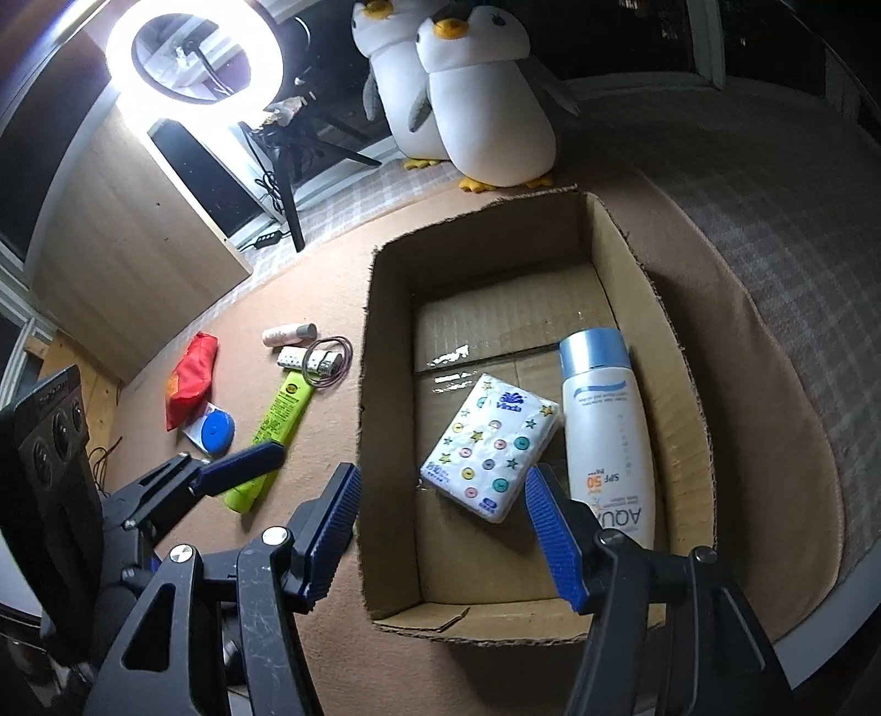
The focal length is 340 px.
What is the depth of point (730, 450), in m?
0.154
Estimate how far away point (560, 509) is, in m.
0.087
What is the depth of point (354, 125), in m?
0.459
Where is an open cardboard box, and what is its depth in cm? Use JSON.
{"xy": [369, 386], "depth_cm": 20.2}
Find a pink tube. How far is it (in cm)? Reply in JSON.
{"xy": [289, 334], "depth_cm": 32.6}
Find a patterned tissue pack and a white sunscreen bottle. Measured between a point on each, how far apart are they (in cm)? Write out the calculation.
Patterned tissue pack: at (490, 451), depth ~ 18.1 cm
White sunscreen bottle: at (605, 430), depth ~ 16.2 cm
Gap across the image ~ 6.1 cm
Depth gap = 18.1 - 16.2 = 1.9 cm
Straight-line distance = sqrt(gap across the image**2 + depth gap**2) = sqrt(6.1**2 + 1.9**2) = 6.4 cm
